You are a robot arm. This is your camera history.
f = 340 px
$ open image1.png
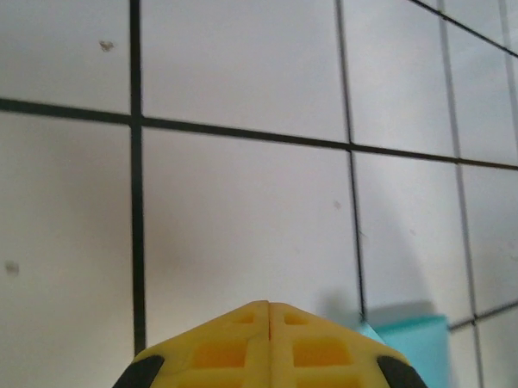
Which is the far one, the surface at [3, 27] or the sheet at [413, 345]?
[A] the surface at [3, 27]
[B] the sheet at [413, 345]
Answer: [B] the sheet at [413, 345]
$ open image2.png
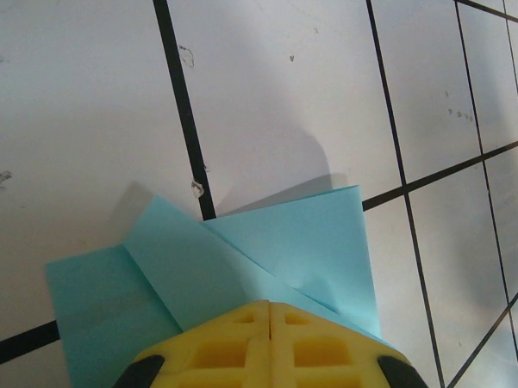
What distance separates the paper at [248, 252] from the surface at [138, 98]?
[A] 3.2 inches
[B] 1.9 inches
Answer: [B] 1.9 inches
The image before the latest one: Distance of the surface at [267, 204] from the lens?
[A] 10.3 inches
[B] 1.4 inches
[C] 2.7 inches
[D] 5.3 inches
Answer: [D] 5.3 inches
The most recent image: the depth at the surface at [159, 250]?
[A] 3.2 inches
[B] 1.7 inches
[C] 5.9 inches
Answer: [A] 3.2 inches
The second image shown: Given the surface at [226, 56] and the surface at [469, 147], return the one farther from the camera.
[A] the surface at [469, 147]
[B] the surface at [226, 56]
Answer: [A] the surface at [469, 147]
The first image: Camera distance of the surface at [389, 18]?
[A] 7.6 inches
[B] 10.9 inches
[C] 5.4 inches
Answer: [A] 7.6 inches
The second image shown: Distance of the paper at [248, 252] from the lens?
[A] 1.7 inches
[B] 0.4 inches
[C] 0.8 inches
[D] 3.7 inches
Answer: [D] 3.7 inches
